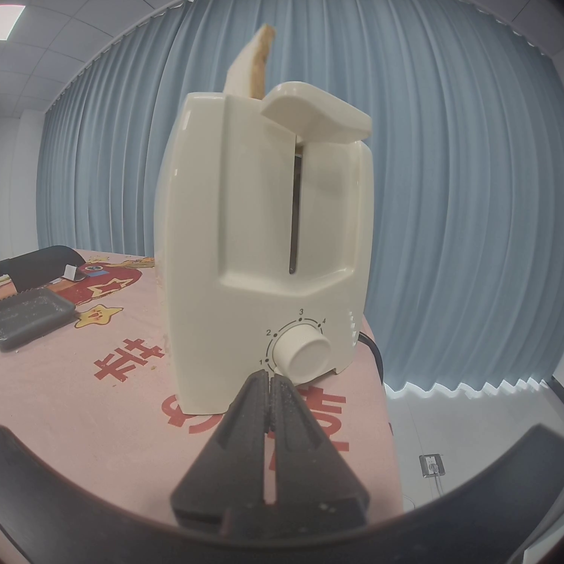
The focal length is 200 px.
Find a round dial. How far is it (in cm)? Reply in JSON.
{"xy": [300, 352], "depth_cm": 9.0}
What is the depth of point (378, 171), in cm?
72.1
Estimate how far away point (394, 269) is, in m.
0.811
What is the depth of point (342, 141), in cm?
7.8
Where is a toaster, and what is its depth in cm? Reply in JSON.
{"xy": [265, 200], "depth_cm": 8.2}
